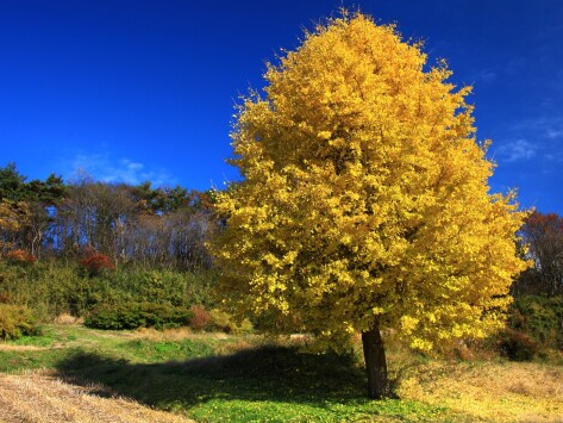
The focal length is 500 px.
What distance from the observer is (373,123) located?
1207cm

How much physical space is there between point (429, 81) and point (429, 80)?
0.08 m

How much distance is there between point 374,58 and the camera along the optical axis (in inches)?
545

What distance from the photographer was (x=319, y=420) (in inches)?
433

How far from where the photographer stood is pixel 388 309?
1136cm

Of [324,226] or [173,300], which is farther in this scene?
[173,300]

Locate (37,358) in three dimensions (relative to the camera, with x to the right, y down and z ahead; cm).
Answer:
(-1052, 631, 2146)

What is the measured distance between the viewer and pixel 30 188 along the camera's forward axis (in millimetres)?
45745

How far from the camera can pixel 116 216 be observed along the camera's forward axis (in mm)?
48256

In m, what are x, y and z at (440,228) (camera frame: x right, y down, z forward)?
(3.68, 0.38, 11.68)

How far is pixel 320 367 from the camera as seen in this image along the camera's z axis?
56.6ft

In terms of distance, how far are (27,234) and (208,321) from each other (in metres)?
22.3

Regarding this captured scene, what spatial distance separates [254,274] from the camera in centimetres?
1218

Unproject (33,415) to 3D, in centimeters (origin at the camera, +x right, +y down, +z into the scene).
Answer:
(-550, 452, 1107)

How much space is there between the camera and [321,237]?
1170 cm

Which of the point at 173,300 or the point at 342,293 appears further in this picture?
the point at 173,300

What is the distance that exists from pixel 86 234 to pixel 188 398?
36515mm

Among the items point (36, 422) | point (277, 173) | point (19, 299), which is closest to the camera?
point (36, 422)

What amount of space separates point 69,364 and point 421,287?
16.0 meters

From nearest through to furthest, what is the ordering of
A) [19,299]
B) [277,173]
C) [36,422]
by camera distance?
[36,422], [277,173], [19,299]

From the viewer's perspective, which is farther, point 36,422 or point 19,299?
point 19,299

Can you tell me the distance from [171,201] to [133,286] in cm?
1966

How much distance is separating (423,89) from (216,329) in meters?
21.9
